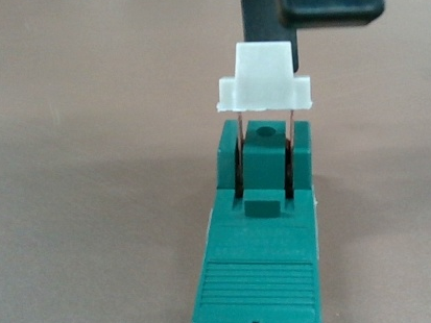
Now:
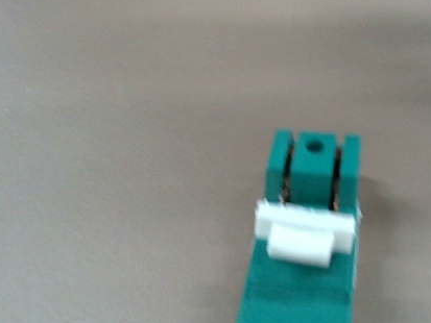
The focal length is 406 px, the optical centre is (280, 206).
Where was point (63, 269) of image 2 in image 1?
out of view
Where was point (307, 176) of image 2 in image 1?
[260, 157]
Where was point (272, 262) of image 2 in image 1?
[230, 241]
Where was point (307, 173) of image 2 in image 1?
[260, 153]
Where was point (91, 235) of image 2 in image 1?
[22, 249]
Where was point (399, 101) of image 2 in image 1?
[339, 112]
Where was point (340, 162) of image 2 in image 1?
[292, 143]
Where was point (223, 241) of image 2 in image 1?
[174, 242]
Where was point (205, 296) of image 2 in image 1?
[157, 296]
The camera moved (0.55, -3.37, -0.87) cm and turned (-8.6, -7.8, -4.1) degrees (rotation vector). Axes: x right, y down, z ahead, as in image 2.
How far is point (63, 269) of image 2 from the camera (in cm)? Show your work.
Same point in image 1: out of view, so can't triangulate
Estimated depth ~ 20.6 cm
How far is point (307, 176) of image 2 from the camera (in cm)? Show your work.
Same point in image 1: (260, 157)
Lens distortion: small
Without the rotation = (260, 157) rotated by (8.6, 7.8, 4.1) degrees = (322, 94)
Disparity in y = 94 - 176 = -82 px
Pixels from centre = 94 - 206 = -112 px
Depth = (focal length * move down - pixels from centre * move ahead) / disparity = (406 * (-3.37) - (-112) * (-0.87)) / (-82) = (-1368.22 - 97.44) / (-82) = -1465.66 / (-82) = 17.9 cm
